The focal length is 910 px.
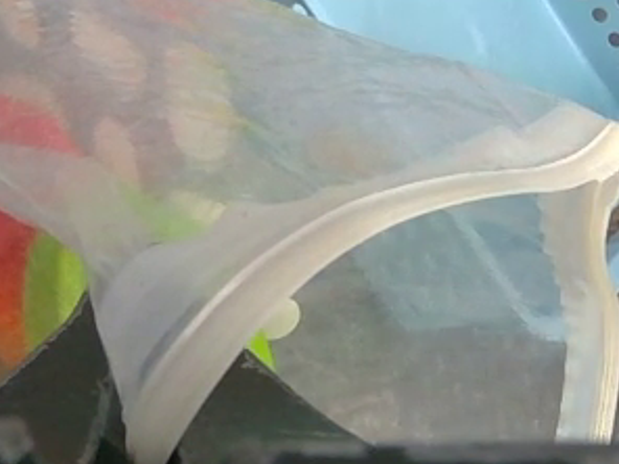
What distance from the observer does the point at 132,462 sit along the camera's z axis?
7.6 cm

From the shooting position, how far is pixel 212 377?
0.09 m

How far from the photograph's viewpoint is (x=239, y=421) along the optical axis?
8.2 centimetres

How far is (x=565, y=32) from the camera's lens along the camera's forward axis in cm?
48.8

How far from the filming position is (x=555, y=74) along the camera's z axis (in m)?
0.48
